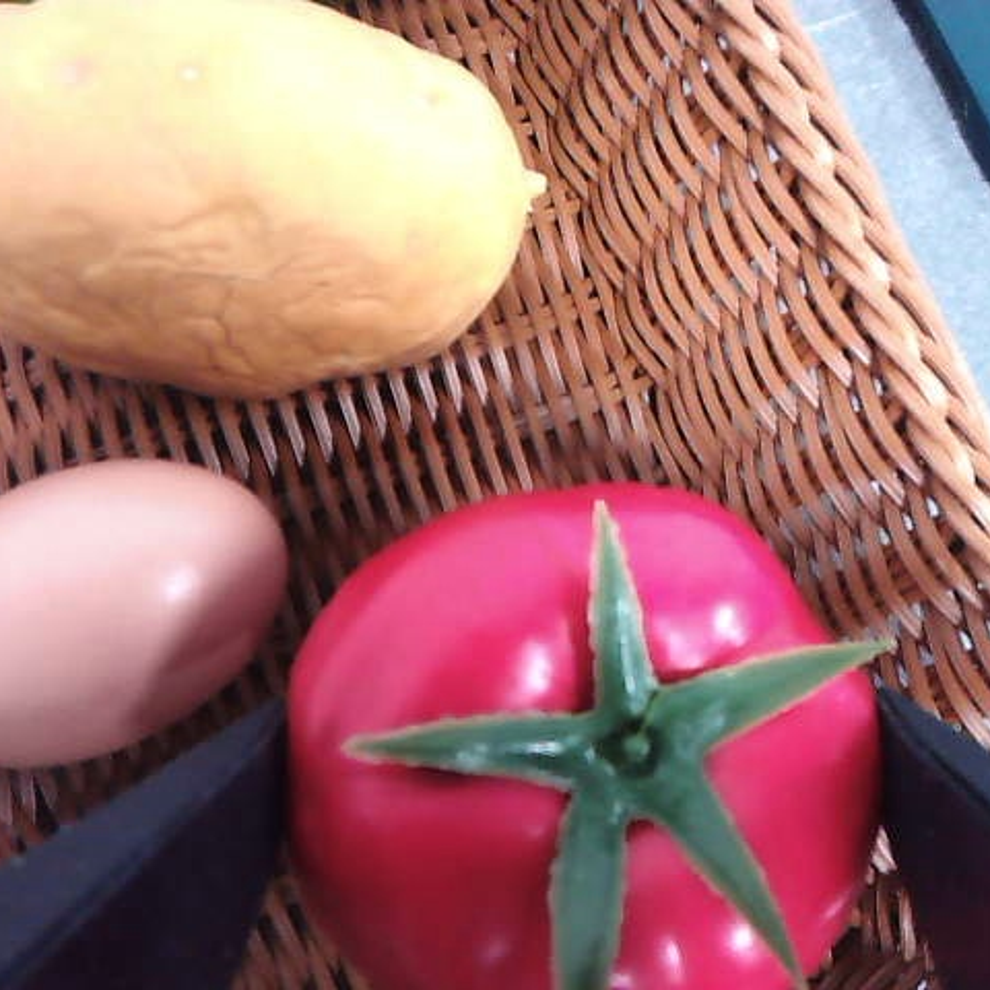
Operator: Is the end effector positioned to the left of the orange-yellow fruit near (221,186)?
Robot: No
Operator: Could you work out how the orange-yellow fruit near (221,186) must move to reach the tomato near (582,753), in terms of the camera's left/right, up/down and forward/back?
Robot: Right: 5.1 cm, down: 7.0 cm, back: 3.6 cm
